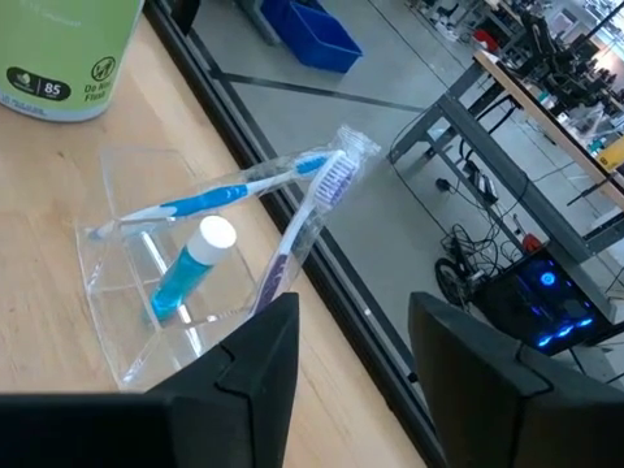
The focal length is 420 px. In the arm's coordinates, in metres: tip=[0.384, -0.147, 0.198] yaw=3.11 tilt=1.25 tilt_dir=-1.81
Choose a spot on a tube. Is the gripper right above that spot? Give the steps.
Tube: pixel (187, 265)
Where the gripper would land: below the picture
Error right in the picture ≈ -0.024 m
Error up in the picture ≈ 0.104 m
Picture right, in the arm's axes = (cos(yaw), sin(yaw)) = (cos(3.11), sin(3.11)) = (-1.000, 0.032)
Picture up, in the arm's axes = (-sin(yaw), cos(yaw)) = (-0.032, -1.000)
Move = error right · picture right + error up · picture up = -0.024 · (-1.000, 0.032) + 0.104 · (-0.032, -1.000) = (0.021, -0.105) m
Target = tip + move = (0.384, -0.147) + (0.021, -0.105) = (0.405, -0.252) m
Distance to move = √(0.021² + (-0.105)²) = 0.107 m
Lined up (within 0.02 m)? 0.107 ≥ 0.02, so no
